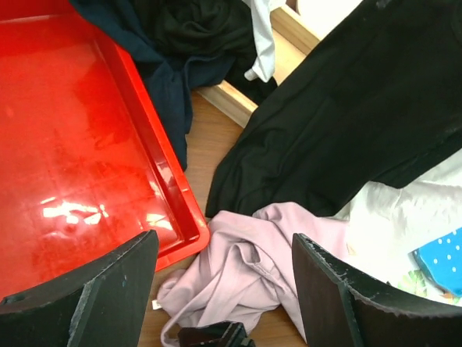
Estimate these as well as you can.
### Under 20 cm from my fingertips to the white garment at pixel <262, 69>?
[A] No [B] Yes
A

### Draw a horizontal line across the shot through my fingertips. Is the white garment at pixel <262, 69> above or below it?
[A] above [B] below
A

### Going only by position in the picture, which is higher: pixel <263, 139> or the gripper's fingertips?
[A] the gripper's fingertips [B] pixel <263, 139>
B

